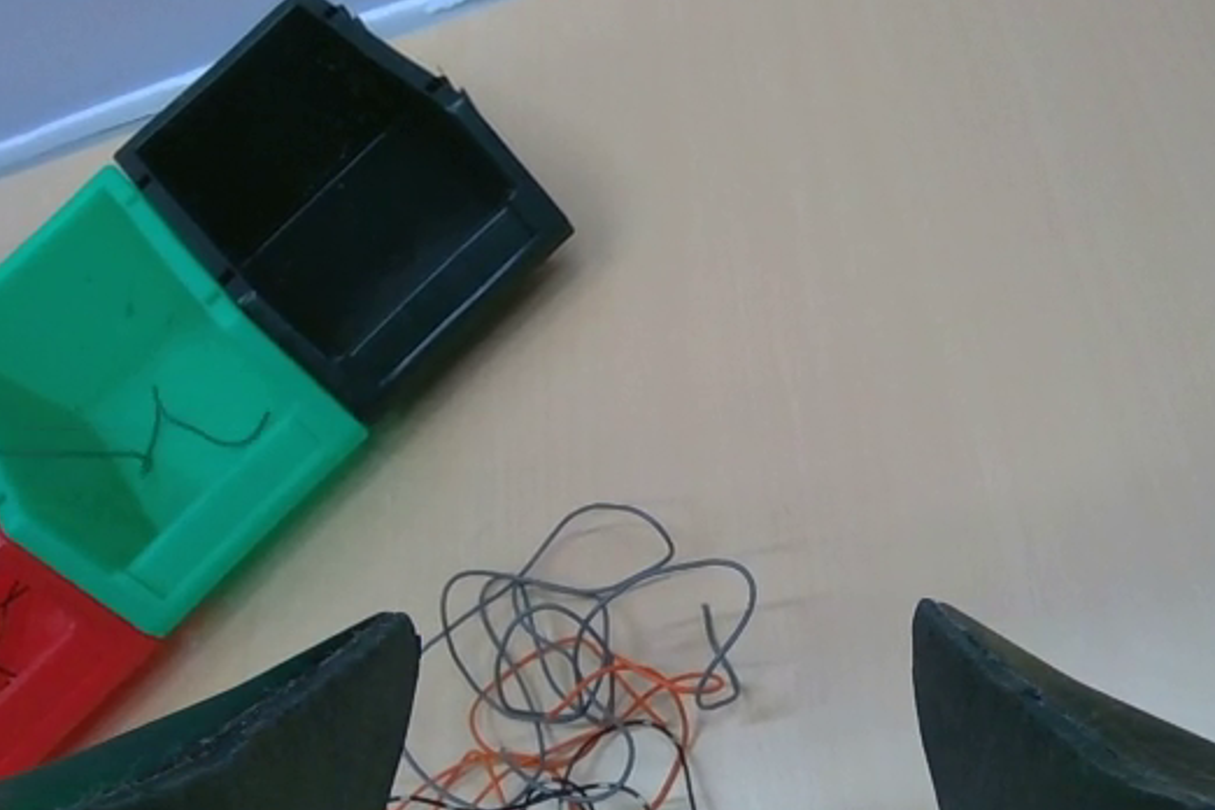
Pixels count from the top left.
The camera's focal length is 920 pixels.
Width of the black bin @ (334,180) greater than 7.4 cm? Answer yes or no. Yes.
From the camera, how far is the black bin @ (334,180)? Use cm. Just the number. 47.0
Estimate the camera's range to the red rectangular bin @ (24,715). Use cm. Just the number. 35.7
